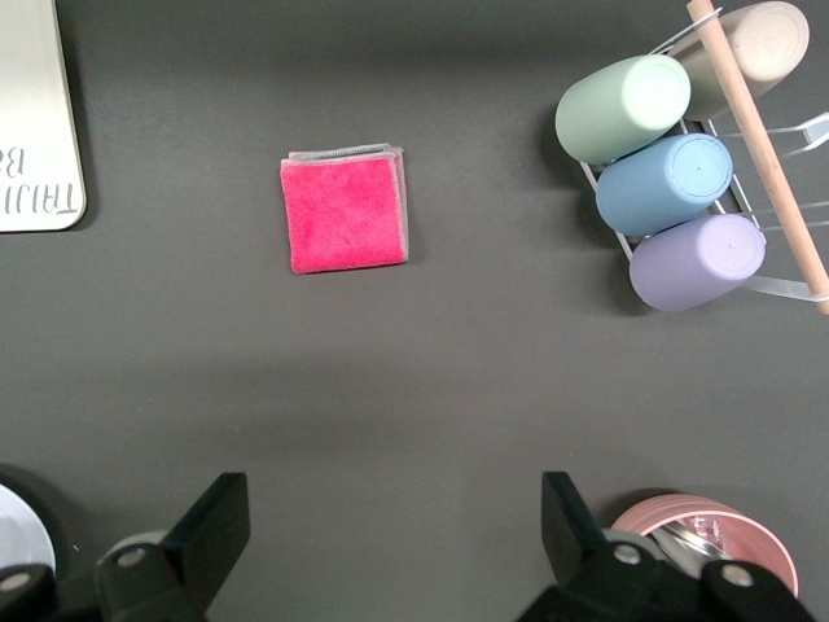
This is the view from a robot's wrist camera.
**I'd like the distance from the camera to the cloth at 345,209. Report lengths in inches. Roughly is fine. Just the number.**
20

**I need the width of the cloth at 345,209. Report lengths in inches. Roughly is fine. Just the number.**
5

